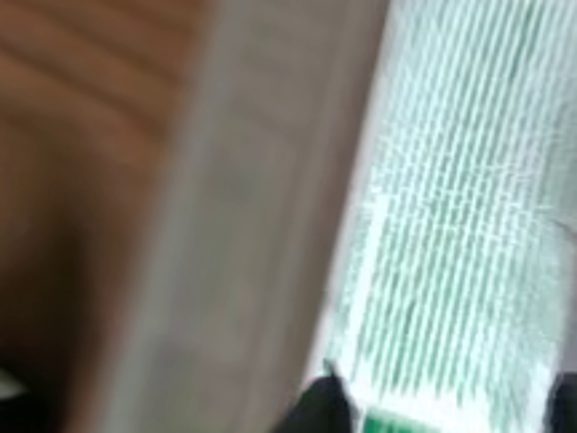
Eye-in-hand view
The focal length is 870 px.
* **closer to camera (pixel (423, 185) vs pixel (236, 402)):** pixel (423, 185)
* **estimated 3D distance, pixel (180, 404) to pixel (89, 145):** 0.08 m
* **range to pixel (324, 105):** 0.24 m
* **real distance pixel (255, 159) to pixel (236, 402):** 0.07 m
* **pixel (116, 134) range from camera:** 0.28 m
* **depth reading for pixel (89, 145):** 0.28 m
